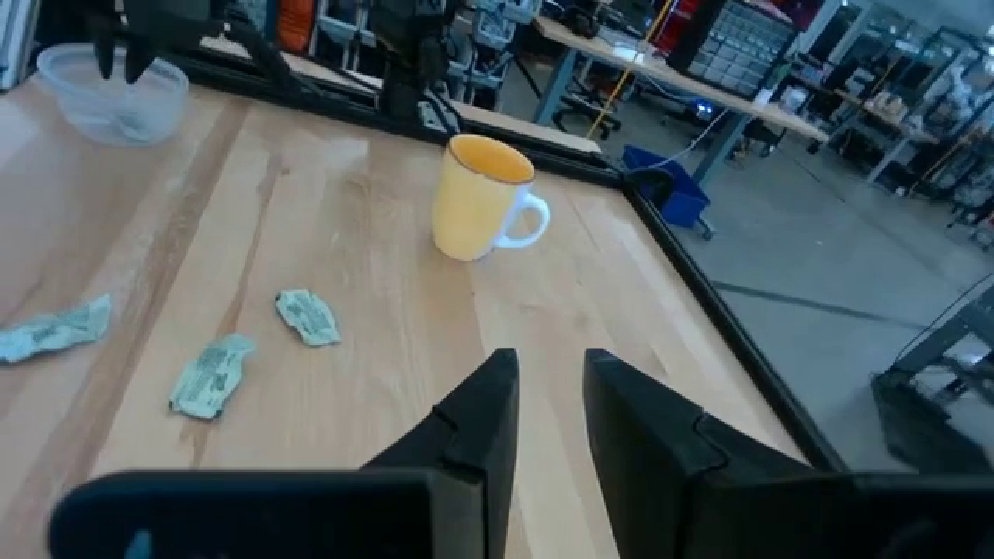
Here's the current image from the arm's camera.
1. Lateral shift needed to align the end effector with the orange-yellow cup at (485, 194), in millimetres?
That's 25 millimetres left.
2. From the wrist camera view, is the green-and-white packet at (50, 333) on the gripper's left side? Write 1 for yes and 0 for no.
1
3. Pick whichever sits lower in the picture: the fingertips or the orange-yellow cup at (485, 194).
The fingertips are lower in the picture.
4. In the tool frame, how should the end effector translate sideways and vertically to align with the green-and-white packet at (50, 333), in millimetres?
Go 271 millimetres left and 72 millimetres down.
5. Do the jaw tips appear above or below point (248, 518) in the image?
The jaw tips appear above point (248, 518) in the image.
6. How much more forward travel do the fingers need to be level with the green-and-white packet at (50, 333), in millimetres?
162 millimetres in the pointing direction.
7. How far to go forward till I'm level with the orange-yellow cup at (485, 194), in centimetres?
Something like 34.8 centimetres.
